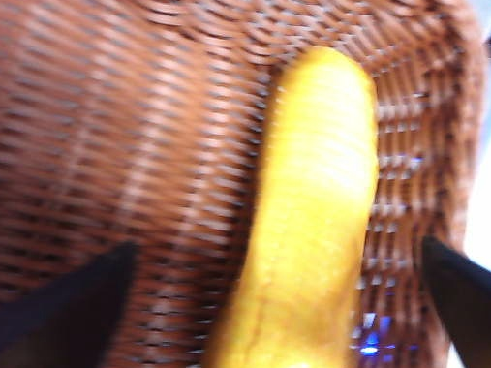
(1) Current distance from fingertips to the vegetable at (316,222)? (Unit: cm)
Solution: 1.5
